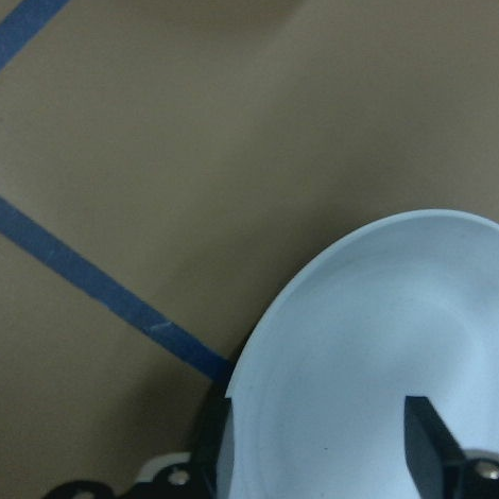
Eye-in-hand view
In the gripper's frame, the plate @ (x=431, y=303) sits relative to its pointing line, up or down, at 0.8in up.
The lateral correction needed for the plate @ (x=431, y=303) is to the right.
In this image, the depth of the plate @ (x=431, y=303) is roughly 9.5in.
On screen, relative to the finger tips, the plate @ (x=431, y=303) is higher.
